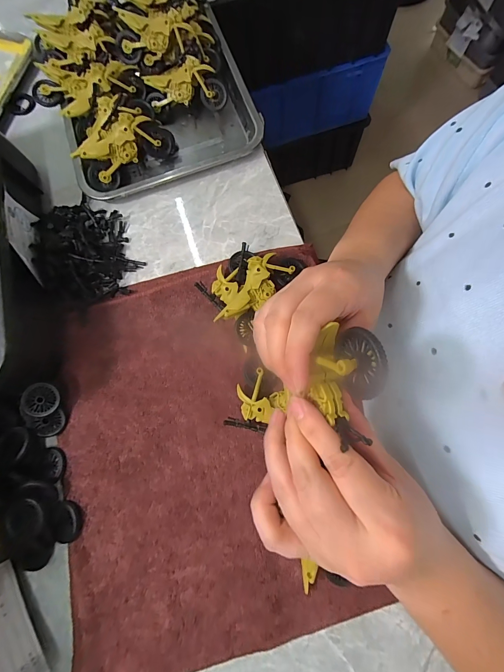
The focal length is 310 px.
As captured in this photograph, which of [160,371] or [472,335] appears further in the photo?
[160,371]

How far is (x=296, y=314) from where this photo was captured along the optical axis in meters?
0.18

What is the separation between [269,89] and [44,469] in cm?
102.7

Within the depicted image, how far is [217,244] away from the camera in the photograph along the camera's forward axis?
403 mm

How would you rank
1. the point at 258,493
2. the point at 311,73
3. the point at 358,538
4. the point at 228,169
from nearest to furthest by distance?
the point at 358,538 < the point at 258,493 < the point at 228,169 < the point at 311,73

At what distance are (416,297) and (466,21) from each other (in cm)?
172.2

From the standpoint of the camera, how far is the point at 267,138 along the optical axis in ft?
3.33

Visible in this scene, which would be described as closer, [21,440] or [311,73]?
[21,440]

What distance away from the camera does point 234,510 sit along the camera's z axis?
1.121 feet

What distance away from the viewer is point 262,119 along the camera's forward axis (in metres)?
0.41

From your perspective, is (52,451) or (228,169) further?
(228,169)

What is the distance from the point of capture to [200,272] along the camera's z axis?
393mm

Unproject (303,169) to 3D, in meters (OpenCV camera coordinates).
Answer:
(0.216, -0.697, 1.209)

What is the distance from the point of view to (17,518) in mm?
348

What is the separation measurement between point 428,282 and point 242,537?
0.993 ft

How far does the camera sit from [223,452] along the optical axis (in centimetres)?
35.5

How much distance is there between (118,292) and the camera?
1.301 ft

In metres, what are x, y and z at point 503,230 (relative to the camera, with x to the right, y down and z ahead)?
(0.159, -0.067, 0.178)

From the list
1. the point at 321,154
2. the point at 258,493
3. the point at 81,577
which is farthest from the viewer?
the point at 321,154

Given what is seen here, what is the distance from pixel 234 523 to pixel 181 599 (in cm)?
8.4

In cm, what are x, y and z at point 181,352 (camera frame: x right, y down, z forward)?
(-8.1, 1.6, 37.8)

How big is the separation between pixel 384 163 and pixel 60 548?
160.5 centimetres

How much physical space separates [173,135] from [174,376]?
0.34 meters
